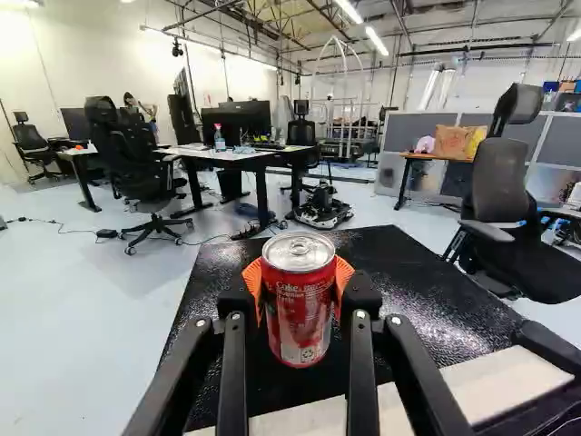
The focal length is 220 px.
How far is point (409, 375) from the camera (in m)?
0.097
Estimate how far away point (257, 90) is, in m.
6.584
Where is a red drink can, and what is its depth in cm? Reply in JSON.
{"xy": [297, 263], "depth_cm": 14.7}
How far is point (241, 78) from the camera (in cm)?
621.2
